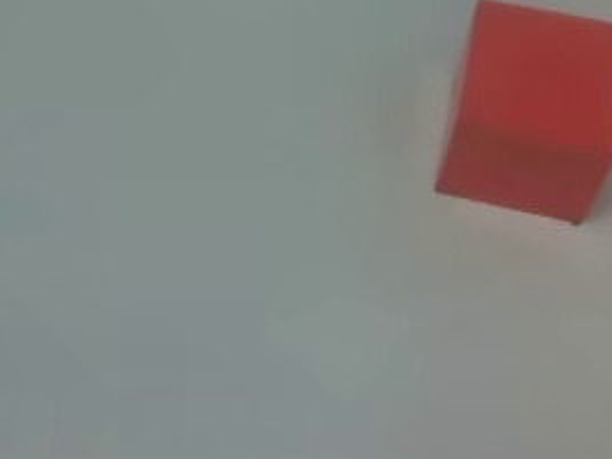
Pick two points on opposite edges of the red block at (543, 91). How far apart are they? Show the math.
Physical span ≈ 5.2 cm
Opposite edges: (518, 207), (561, 13)
Apparent span = √((561 - 518)² + (207 - 13)²) = 199 px
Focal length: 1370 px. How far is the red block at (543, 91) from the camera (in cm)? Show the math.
Depth = focal length · physical span / apparent span = 1370 · 5.2 / 199 = 35.8 cm
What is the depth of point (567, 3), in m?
0.410
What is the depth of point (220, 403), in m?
0.341
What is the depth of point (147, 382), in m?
0.344
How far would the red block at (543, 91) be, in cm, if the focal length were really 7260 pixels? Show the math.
Depth = focal length · physical span / apparent span = 7260 · 5.2 / 199 = 189.7 cm
